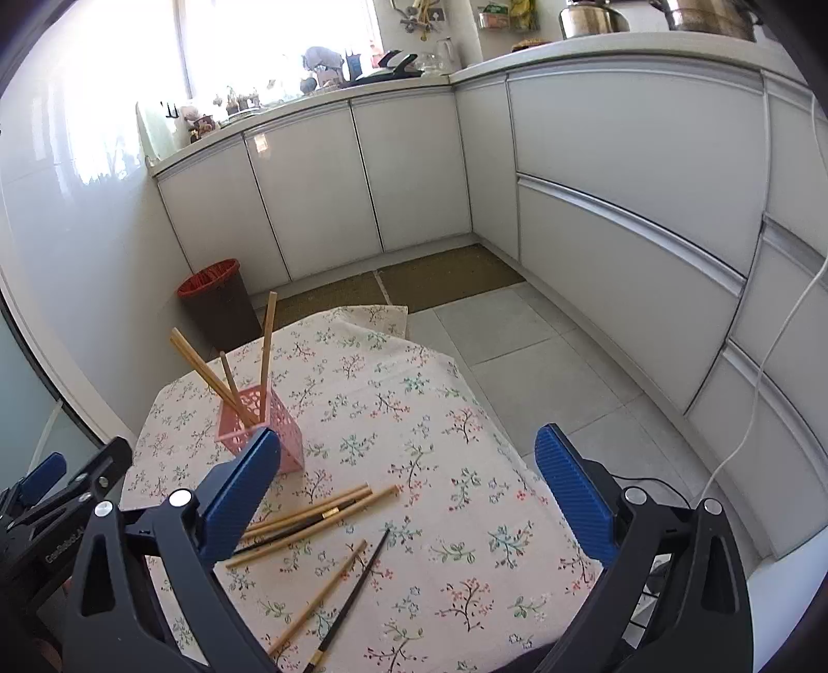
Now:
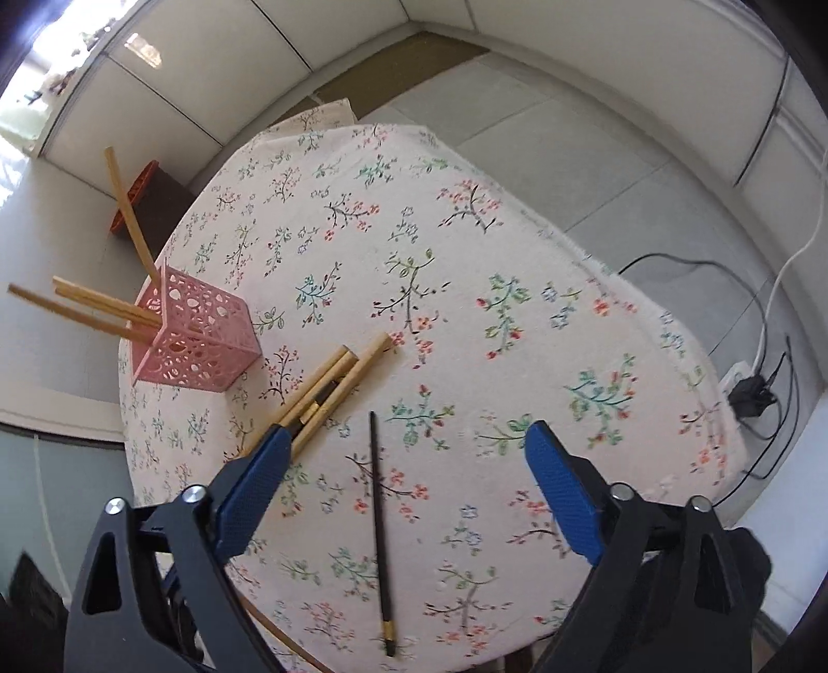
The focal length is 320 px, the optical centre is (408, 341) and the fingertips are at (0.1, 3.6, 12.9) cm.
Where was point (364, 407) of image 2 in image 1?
[367, 519]
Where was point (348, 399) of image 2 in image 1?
[358, 512]
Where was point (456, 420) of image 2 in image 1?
[421, 538]
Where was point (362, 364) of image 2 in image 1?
[374, 496]
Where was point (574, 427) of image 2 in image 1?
[488, 554]
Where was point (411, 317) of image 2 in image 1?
[411, 478]
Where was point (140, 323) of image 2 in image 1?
[228, 404]
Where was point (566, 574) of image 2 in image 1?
[470, 643]
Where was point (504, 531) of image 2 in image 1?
[434, 606]
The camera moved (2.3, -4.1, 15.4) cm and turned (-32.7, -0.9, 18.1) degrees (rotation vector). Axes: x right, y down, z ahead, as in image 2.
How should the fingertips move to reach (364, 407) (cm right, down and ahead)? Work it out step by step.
In image 1: (367, 519)
Lens distortion: too large to triangulate
Estimated depth ~ 21.2 cm
Right of the camera = (x - centre x) * depth / focal length = (364 - 408) * 21.2 / 320 = -2.9 cm
Down from the camera = (y - centre y) * depth / focal length = (407 - 341) * 21.2 / 320 = 4.4 cm
From the fingertips = (right, down, depth) - fingertips = (-2.9, 4.4, 21.2) - (0.1, 3.6, 12.9) = (-3.0, 0.8, 8.3) cm
If I closed now, would that point be between the fingertips? no
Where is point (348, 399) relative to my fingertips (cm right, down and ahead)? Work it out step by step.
In image 1: (358, 512)
Lens distortion: too large to triangulate
Estimated depth ~ 21.8 cm
Right of the camera = (x - centre x) * depth / focal length = (348 - 408) * 21.8 / 320 = -4.1 cm
Down from the camera = (y - centre y) * depth / focal length = (399 - 341) * 21.8 / 320 = 4.0 cm
From the fingertips = (right, down, depth) - fingertips = (-4.1, 4.0, 21.8) - (0.1, 3.6, 12.9) = (-4.2, 0.4, 8.9) cm
If I closed now, would that point be between the fingertips? no
